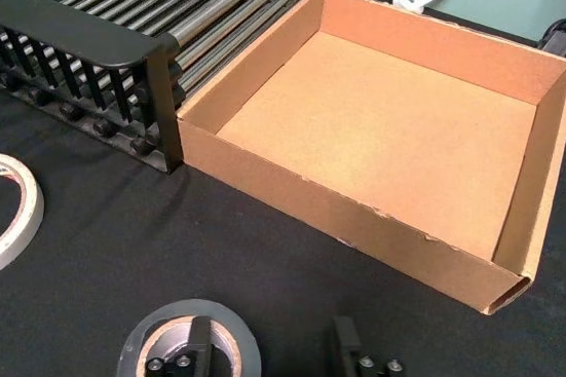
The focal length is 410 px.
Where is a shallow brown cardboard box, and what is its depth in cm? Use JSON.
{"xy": [398, 129], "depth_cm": 28.9}
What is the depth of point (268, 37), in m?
0.289
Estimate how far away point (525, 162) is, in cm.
26.3
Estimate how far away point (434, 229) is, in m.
0.238
